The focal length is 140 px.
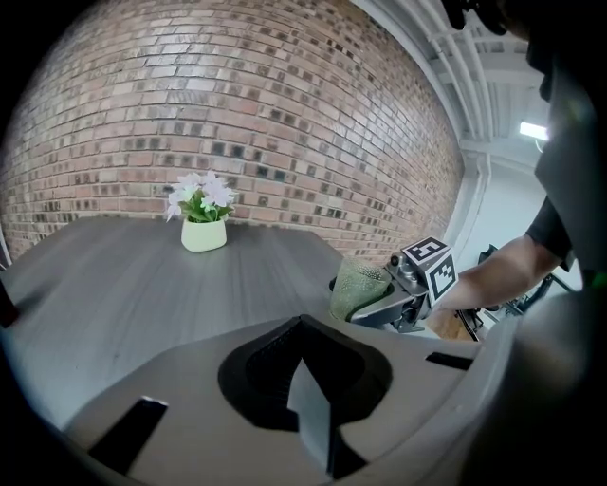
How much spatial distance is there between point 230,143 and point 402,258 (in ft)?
2.119

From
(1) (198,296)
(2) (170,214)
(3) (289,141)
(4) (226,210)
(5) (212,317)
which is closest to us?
(5) (212,317)

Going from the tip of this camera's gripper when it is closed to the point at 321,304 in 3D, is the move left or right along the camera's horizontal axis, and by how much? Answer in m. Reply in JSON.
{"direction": "right", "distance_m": 0.032}

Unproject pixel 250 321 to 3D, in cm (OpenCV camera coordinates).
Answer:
(-8.6, 13.0, 21.1)

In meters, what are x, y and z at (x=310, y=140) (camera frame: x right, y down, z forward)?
(0.034, -0.457, 0.567)

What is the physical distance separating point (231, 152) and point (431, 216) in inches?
84.40

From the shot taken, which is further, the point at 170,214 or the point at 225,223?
the point at 225,223

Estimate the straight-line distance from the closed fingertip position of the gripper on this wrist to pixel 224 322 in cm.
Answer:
17.3

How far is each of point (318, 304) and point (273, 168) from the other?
0.545 metres

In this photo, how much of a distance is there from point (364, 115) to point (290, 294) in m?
0.936

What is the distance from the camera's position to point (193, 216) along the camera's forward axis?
293 mm

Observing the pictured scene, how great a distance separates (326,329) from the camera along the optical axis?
8.4 cm

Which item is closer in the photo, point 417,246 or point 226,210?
point 417,246

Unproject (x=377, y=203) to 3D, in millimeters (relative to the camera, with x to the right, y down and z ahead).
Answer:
(511, -267, 909)

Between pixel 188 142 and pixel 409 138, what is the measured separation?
1354mm

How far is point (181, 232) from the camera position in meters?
0.403

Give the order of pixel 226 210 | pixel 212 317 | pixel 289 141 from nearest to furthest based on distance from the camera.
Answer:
pixel 212 317, pixel 226 210, pixel 289 141

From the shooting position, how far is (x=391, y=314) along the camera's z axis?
0.157 meters

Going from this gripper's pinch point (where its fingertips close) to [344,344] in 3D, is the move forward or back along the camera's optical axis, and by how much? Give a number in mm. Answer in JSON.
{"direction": "back", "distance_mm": 45}

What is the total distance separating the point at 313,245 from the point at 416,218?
1370 mm

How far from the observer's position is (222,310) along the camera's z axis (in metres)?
0.211

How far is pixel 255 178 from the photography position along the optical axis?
552mm

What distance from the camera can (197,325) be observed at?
6.74 inches

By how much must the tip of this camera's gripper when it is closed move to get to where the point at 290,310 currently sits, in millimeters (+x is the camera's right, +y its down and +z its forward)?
(-31, 76, 144)

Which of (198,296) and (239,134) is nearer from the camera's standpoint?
(198,296)

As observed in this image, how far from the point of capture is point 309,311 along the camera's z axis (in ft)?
0.859

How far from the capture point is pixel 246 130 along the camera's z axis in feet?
1.481
